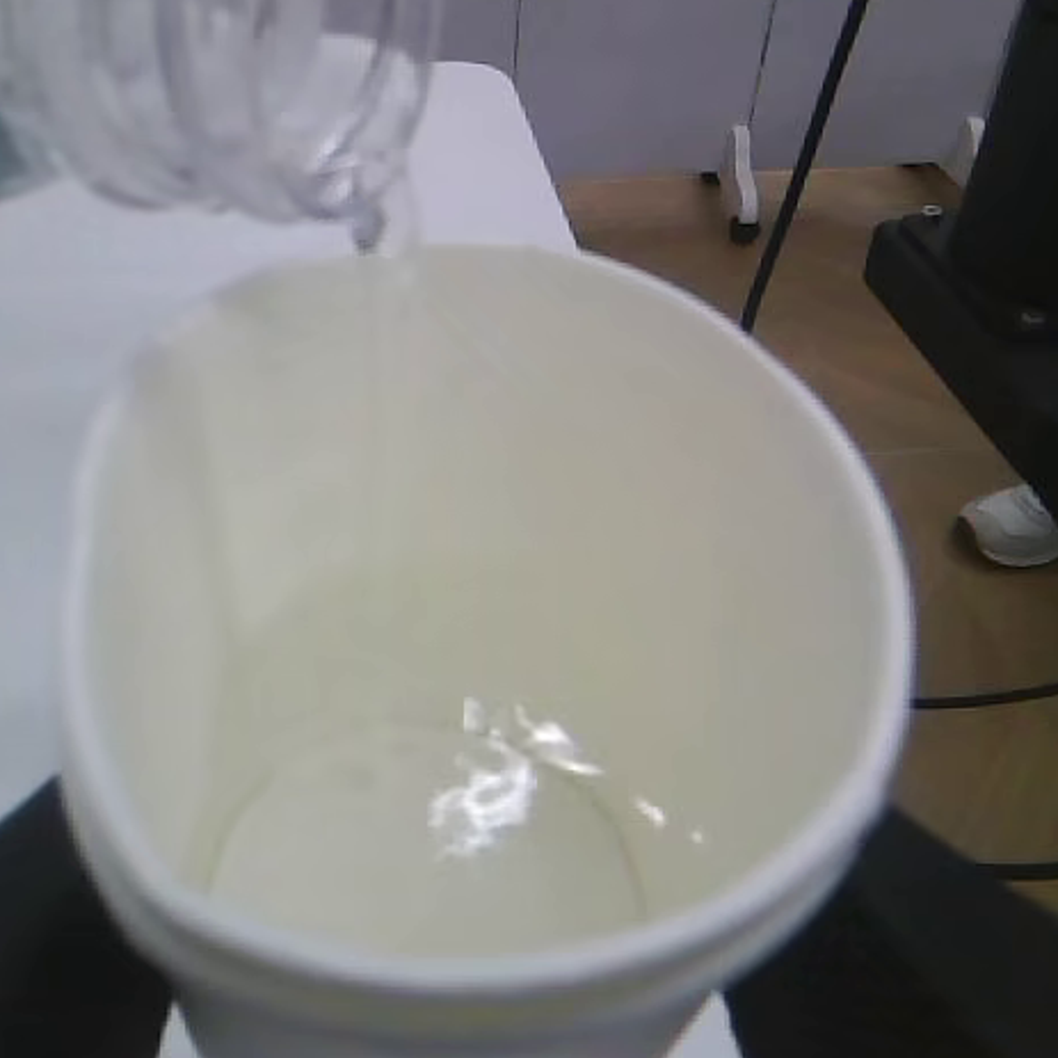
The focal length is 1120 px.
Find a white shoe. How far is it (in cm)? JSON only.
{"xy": [1013, 531], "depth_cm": 143.3}
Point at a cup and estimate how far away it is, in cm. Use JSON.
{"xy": [485, 686], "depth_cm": 14.2}
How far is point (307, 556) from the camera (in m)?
0.13
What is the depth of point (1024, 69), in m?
0.34
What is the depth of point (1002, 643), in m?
1.36
